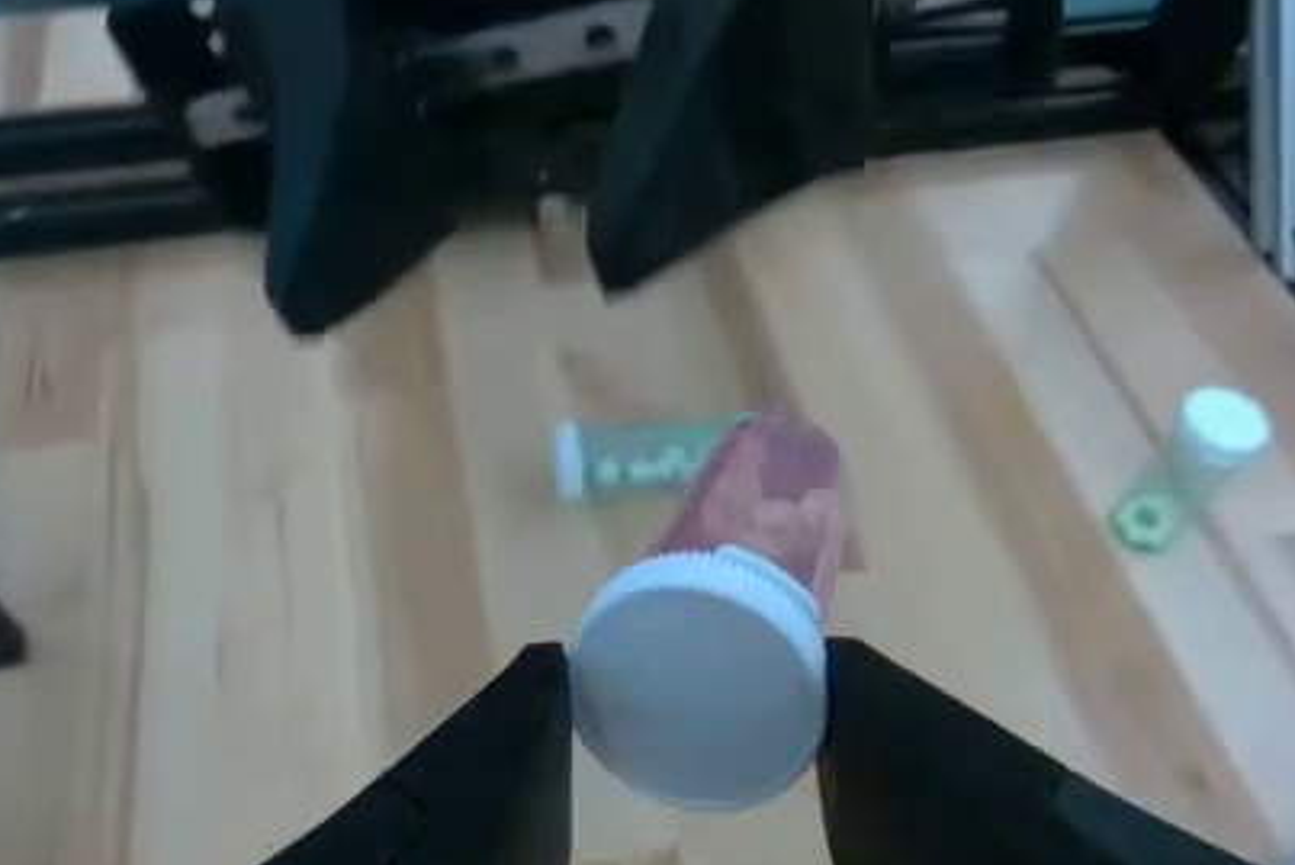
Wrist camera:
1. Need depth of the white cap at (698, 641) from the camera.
It's 10 centimeters away.
